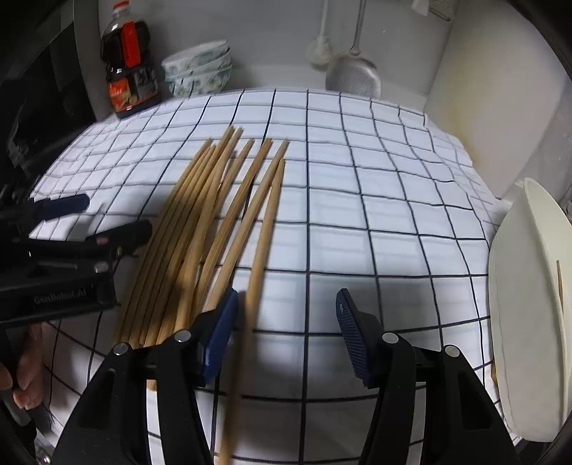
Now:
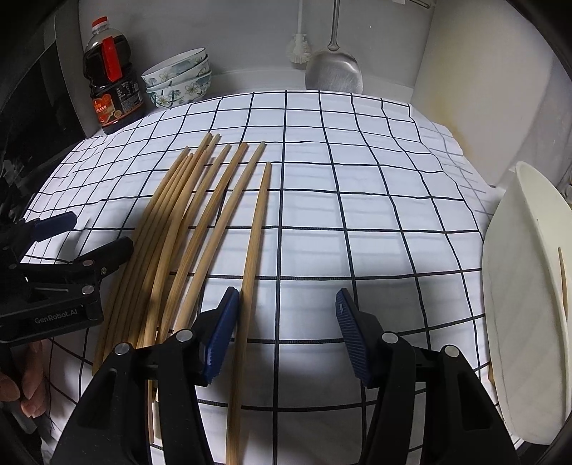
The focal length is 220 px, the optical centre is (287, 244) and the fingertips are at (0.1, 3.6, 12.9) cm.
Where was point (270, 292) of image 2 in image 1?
[299, 286]
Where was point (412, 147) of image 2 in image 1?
[426, 156]
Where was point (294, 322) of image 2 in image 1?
[323, 315]
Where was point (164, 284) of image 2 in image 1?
[194, 273]
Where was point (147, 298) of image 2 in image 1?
[171, 288]
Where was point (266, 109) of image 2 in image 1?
[288, 107]
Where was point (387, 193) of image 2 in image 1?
[405, 198]
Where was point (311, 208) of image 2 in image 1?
[336, 207]
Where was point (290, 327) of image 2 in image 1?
[318, 320]
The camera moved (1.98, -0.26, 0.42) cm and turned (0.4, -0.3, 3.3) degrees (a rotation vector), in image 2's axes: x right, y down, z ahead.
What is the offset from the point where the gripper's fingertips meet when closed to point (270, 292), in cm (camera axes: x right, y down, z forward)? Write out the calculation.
In image 1: (299, 286)
Lens distortion: small
Corrected for the turn = (299, 286) rotated by (-0.4, 0.3, -3.3) degrees = (303, 287)
Parallax in x = 303 - 270 = 33 px
Pixels from centre = 303 - 287 = 16 px
Depth = (focal length * move right - pixels from centre * move ahead) / parallax = (220 * 1.98 - 16 * 0.42) / 33 = (435.6 - 6.72) / 33 = 428.88 / 33 = 13.0 cm
Right of the camera = (x - centre x) * depth / focal length = (270 - 287) * 13.0 / 220 = -1.0 cm
Down from the camera = (y - centre y) * depth / focal length = (292 - 244) * 13.0 / 220 = 2.8 cm
From the fingertips = (right, down, depth) - fingertips = (-1.0, 2.8, 13.0) - (0.1, 3.6, 12.9) = (-1.1, -0.8, 0.1) cm
Between the fingers? yes
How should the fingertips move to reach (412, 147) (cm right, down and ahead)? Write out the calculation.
In image 1: (426, 156)
Lens distortion: too large to triangulate
Depth by eye ≈ 22.5 cm
Right of the camera ≈ 15.7 cm
Down from the camera ≈ -12.2 cm
From the fingertips = (right, down, depth) - fingertips = (15.7, -12.2, 22.5) - (0.1, 3.6, 12.9) = (15.6, -15.8, 9.6) cm
Between the fingers? no
